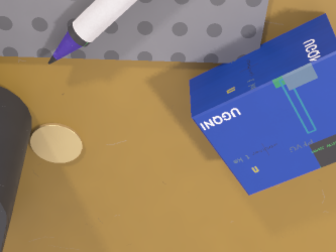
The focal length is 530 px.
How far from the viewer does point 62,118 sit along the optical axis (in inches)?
10.22

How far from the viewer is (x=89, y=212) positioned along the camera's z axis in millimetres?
305

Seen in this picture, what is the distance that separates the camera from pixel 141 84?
247 mm

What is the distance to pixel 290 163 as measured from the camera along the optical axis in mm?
241

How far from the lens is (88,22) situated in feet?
0.695

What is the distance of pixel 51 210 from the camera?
11.98 inches

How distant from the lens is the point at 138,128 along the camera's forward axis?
26.4cm
